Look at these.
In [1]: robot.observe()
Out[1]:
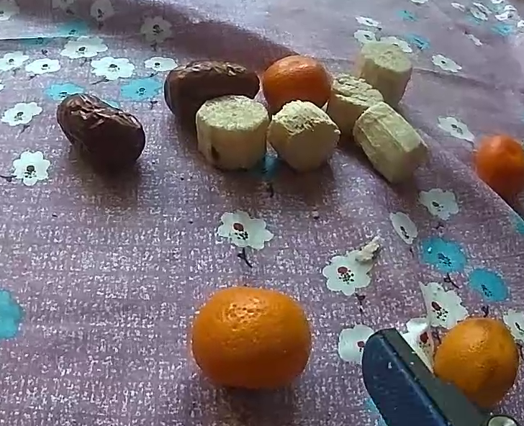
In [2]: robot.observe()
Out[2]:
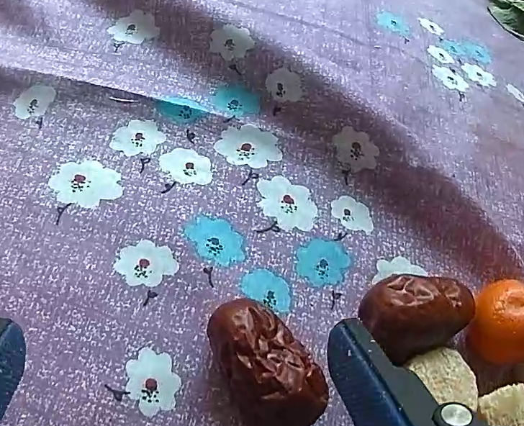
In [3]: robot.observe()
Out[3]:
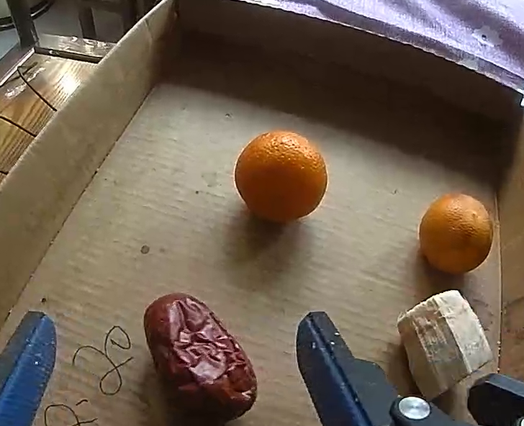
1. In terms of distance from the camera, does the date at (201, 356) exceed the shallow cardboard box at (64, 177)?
No
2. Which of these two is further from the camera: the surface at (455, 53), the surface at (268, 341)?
The surface at (455, 53)
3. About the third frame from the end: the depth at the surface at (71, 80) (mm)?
222 mm
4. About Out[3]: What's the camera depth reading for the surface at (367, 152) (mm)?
215 mm
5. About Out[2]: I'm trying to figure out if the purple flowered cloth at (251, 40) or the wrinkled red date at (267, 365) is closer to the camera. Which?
The wrinkled red date
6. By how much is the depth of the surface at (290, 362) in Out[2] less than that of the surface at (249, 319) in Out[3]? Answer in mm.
35 mm
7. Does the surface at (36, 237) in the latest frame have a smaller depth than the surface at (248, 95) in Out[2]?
Yes
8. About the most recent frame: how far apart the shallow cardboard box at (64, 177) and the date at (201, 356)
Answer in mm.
95 mm
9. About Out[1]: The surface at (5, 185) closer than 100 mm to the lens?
No
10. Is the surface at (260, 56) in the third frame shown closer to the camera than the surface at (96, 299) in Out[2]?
No
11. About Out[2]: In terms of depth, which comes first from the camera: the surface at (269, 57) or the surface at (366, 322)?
The surface at (366, 322)
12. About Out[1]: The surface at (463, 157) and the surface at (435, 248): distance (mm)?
73 mm
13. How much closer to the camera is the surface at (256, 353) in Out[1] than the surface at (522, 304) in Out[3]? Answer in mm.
48 mm
